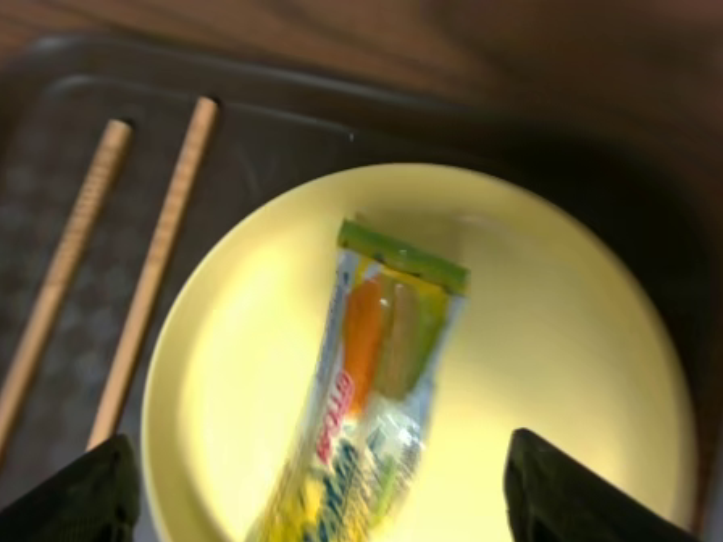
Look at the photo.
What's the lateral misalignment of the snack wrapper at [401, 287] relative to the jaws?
It comes to 3.2 centimeters to the right.
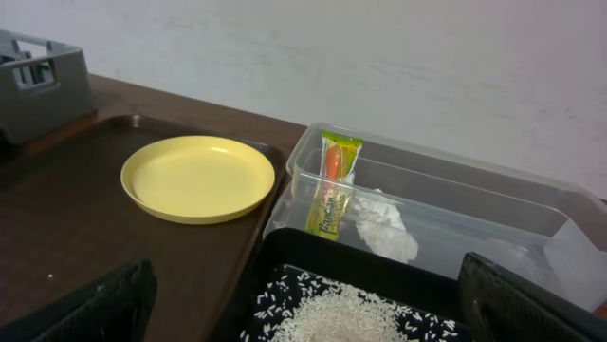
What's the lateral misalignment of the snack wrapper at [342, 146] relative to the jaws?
It comes to 4.6 centimeters to the right.
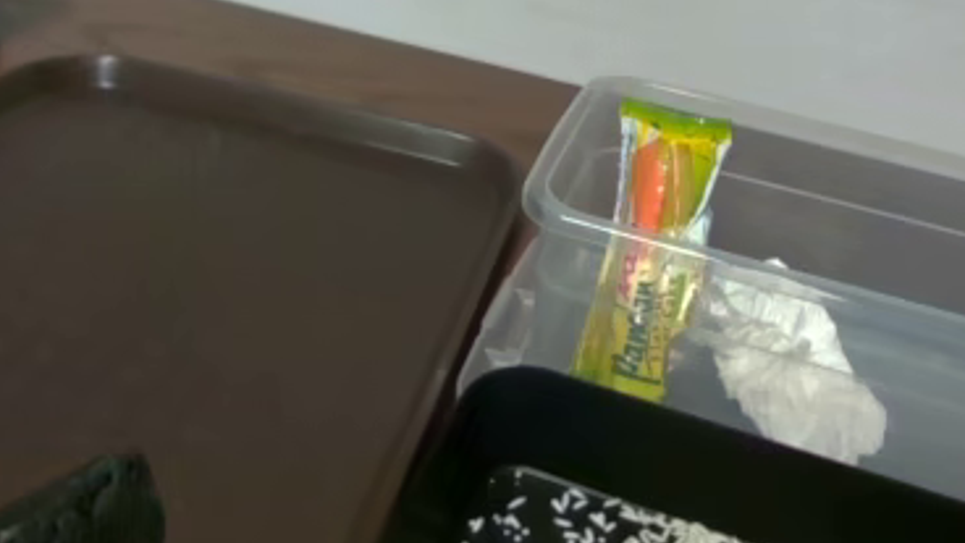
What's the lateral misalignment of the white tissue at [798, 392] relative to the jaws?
It comes to 9.0 centimeters to the right.
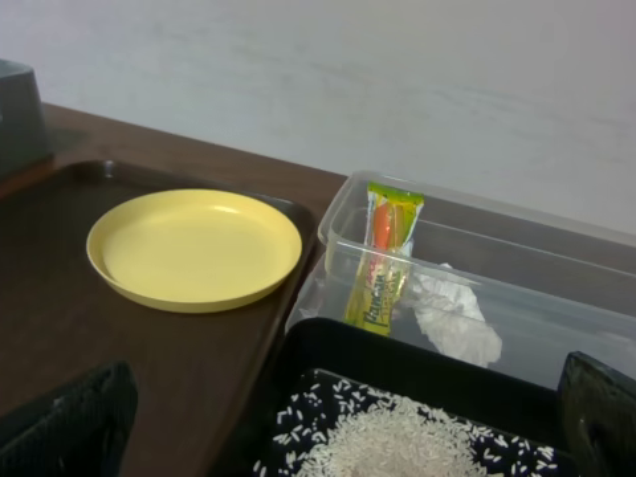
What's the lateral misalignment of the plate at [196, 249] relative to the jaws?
It comes to 13.5 centimeters to the left.
